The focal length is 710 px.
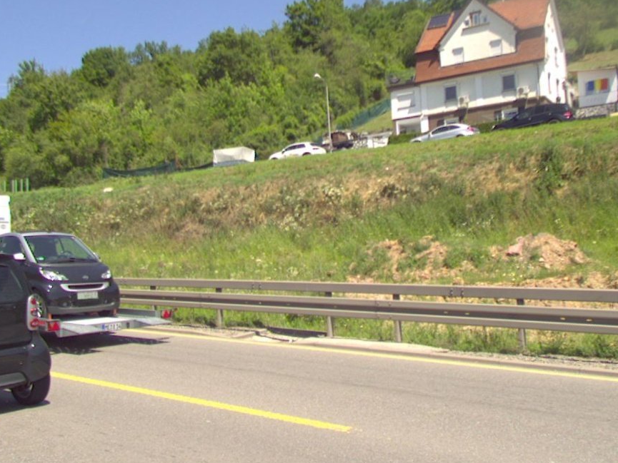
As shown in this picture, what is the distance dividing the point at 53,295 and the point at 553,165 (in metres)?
27.7

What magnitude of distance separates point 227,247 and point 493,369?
26.6m

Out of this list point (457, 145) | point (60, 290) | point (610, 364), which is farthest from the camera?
point (457, 145)

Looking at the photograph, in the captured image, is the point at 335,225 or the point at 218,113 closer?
the point at 335,225

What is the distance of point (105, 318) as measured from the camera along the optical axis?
6067mm

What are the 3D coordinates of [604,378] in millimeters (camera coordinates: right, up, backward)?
(3278, -1596, -8059)

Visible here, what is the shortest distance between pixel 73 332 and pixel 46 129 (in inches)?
2834

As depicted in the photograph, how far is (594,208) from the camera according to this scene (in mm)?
26077

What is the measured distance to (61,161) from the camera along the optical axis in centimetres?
6954

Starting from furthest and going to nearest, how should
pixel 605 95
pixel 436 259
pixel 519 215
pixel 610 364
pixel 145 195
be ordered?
pixel 605 95
pixel 145 195
pixel 519 215
pixel 436 259
pixel 610 364

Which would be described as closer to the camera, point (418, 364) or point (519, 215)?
point (418, 364)

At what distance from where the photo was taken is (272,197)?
3811cm

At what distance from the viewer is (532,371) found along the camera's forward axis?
8675 millimetres

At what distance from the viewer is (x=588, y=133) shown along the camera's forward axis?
1360 inches

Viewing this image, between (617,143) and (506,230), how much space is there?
7.57 m

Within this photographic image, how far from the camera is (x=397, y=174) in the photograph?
3641cm

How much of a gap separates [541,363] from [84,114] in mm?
73693

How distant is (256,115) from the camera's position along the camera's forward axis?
7020 centimetres

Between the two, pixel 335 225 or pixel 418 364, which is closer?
pixel 418 364

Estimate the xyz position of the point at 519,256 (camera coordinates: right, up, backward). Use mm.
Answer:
(5597, -664, -19337)

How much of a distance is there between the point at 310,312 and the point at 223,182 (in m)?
31.4

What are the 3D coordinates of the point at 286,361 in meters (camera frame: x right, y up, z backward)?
(-0.32, -1.73, -9.72)

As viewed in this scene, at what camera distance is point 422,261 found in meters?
20.6
